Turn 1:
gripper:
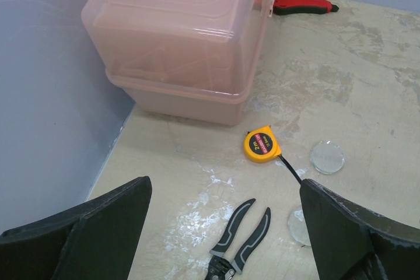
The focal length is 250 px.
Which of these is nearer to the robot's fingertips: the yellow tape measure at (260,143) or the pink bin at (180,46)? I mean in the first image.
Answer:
the pink bin
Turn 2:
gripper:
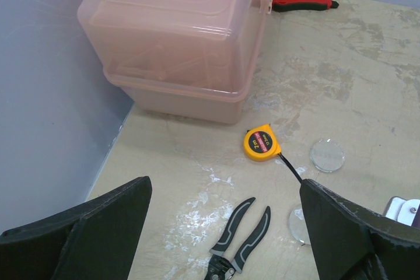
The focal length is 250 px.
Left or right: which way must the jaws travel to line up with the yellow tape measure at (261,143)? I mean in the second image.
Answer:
right
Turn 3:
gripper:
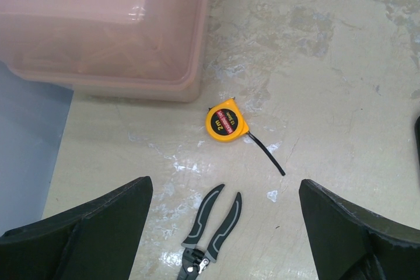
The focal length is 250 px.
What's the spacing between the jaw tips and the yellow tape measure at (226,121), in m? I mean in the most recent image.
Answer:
0.229 meters
